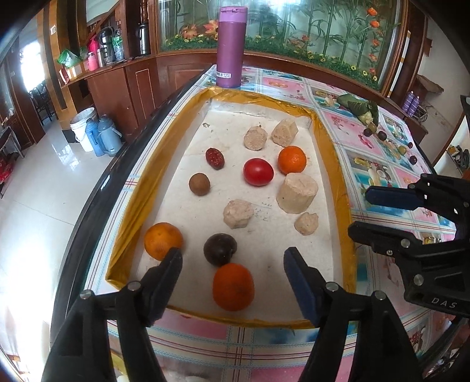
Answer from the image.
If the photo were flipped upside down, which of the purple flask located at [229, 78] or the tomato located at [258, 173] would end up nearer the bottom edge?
the purple flask
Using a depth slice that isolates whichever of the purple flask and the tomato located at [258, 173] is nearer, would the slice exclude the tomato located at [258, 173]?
no
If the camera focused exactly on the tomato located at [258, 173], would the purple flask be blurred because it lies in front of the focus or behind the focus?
behind the focus
